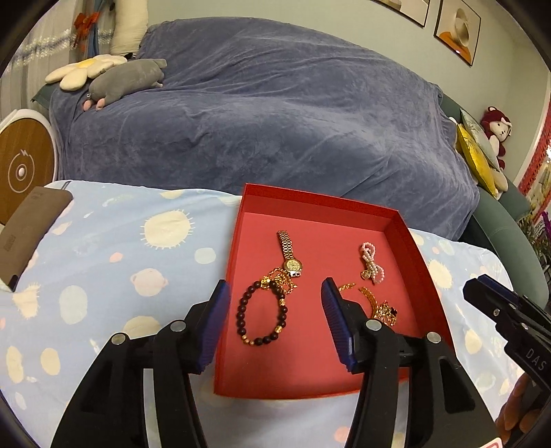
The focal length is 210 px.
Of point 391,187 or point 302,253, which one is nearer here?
point 302,253

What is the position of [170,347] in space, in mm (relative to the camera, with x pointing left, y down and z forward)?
(38, 41, 62)

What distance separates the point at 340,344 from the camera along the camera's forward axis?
0.078 metres

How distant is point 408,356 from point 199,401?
0.167 meters

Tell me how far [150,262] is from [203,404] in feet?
0.533

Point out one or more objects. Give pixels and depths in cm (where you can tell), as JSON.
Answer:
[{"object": "brown flat case", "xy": [31, 231]}, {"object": "dark bead bracelet", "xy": [240, 310]}, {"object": "red tray", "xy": [320, 200], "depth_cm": 29.0}, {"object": "blue throw", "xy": [275, 120], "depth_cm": 65.4}]

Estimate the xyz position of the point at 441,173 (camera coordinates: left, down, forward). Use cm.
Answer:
(-77.2, -27.3, 75.3)

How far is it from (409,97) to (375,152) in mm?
744

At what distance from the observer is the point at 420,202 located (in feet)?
2.524

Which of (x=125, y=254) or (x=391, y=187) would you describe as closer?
(x=125, y=254)

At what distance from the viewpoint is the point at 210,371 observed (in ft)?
0.501

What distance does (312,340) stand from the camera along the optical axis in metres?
0.193

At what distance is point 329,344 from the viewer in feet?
0.631

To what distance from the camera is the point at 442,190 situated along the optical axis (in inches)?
29.68

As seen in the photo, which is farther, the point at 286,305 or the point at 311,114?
the point at 311,114

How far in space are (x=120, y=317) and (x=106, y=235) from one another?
119 mm

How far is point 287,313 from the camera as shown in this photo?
21.1 cm

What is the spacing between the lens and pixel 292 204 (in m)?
0.295
